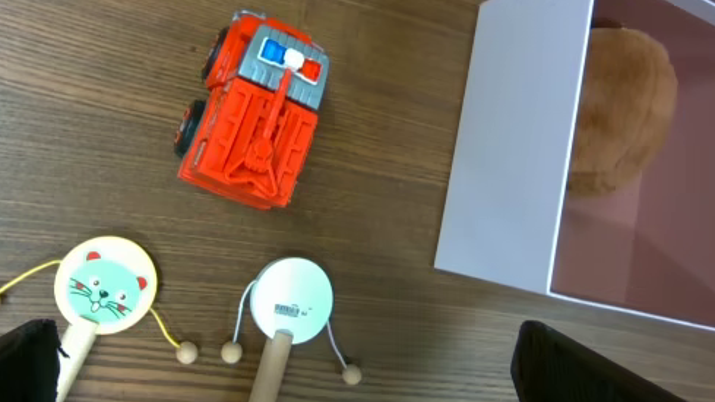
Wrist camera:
Operator: From the camera's view, the space between the red toy truck and the brown plush lies on which side of the brown plush, right or left?
Robot: left
Operator: If a tag for the gripper must sit beside it facing away from the brown plush, should it go on the gripper's left or right side?
Robot: left
Operator: The red toy truck would end up on which side, right or left, if the picture were turned through 180°?
Robot: right
